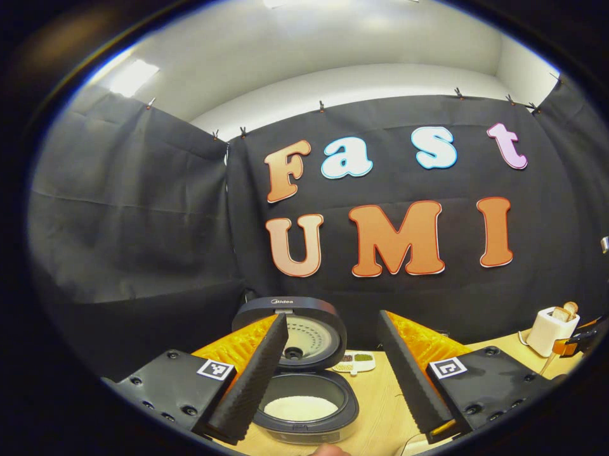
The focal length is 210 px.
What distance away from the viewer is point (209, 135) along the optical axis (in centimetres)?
109.3

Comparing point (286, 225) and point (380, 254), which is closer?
point (380, 254)

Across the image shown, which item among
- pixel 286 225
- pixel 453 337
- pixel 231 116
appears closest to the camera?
pixel 453 337

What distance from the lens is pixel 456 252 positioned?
56.7cm

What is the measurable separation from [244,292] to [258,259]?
244 millimetres

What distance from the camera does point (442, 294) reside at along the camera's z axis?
0.581 m

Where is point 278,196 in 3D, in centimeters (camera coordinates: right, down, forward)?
(-13.4, -17.8, 100.1)

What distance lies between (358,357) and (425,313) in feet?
1.077

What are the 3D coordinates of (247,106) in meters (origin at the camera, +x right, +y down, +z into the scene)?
(-0.513, -1.157, 1.377)

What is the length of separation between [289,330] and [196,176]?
1.003 meters

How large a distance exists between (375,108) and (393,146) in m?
0.293

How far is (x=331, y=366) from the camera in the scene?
35.9 cm

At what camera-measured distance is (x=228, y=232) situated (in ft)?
3.673

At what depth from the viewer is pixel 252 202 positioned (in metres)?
1.113

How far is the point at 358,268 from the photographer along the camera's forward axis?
29.72 inches

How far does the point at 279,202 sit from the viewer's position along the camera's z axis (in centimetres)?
99.4

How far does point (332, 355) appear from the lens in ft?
1.163

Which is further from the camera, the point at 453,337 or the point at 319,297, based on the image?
the point at 319,297

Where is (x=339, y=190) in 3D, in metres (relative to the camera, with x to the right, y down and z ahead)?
(0.146, -0.178, 0.830)

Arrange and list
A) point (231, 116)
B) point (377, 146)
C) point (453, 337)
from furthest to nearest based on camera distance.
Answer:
1. point (231, 116)
2. point (377, 146)
3. point (453, 337)

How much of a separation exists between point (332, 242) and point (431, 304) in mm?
493

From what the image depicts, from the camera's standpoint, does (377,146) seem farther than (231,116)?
No

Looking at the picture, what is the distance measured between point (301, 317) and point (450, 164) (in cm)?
77.3
